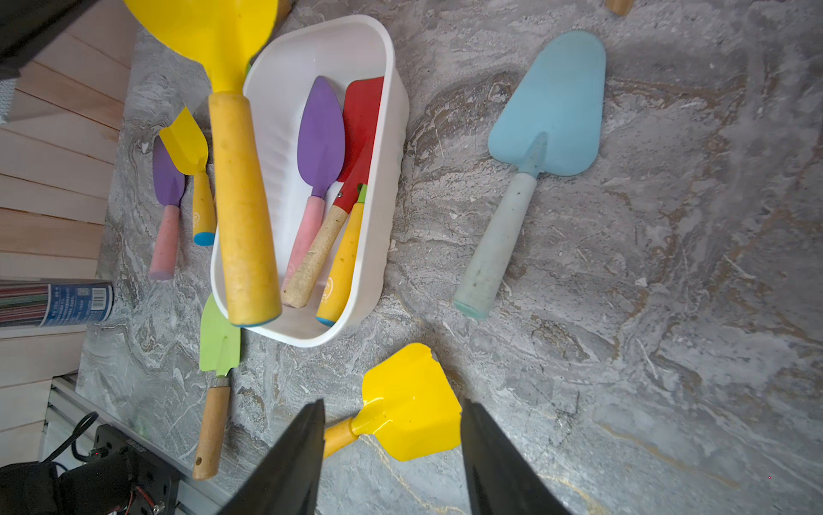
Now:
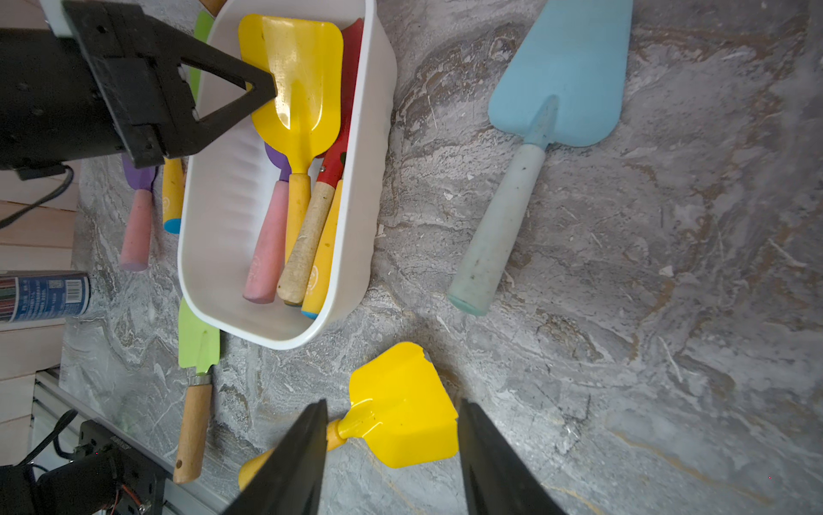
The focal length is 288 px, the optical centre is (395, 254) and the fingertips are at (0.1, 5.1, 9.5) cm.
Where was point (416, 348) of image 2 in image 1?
[424, 348]
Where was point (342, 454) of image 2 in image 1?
[354, 451]
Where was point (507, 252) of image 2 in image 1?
[505, 264]
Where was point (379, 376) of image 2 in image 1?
[390, 375]
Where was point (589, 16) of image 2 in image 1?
[571, 70]
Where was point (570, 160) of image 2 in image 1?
[558, 187]
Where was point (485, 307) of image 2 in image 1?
[486, 311]
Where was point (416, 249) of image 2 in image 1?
[424, 261]
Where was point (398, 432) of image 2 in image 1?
[407, 428]
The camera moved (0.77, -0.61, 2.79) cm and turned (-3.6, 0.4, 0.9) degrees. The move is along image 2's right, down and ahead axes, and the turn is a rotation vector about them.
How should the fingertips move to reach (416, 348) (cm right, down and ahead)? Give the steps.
Same point in image 1: (424, 348)
Lens distortion: small
With the camera's turn undone = (424, 348) rotated by (3.6, -0.4, -0.9) degrees = (423, 328)
Disparity in y = 328 − 348 = -20 px
Pixels from centre = 328 − 254 = 74 px
Depth = (focal length × move down − pixels from centre × move ahead) / disparity = (288 × (-0.61) − 74 × 2.79) / (-20) = (-175.68 − 206.46) / (-20) = -382.14 / (-20) = 19.1 cm
Right of the camera ≈ 1.4 cm
Down from the camera ≈ 5.8 cm
Offset = (right, down, depth) − fingertips = (1.4, 5.8, 19.1) − (0.1, 5.1, 9.5) = (1.3, 0.7, 9.6) cm
Between the fingers? no
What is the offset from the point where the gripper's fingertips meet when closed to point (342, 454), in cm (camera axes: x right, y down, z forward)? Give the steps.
Same point in image 1: (354, 451)
Lens distortion: small
With the camera's turn undone = (354, 451) rotated by (3.6, -0.4, -0.9) degrees = (356, 426)
Disparity in y = 426 − 454 = -28 px
Pixels from centre = 426 − 254 = 172 px
Depth = (focal length × move down − pixels from centre × move ahead) / disparity = (288 × (-0.61) − 172 × 2.79) / (-28) = (-175.68 − 479.88) / (-28) = -655.56 / (-28) = 23.4 cm
Right of the camera ≈ -4.2 cm
Down from the camera ≈ 15.2 cm
Offset = (right, down, depth) − fingertips = (-4.2, 15.2, 23.4) − (0.1, 5.1, 9.5) = (-4.3, 10.1, 13.9) cm
Between the fingers? no
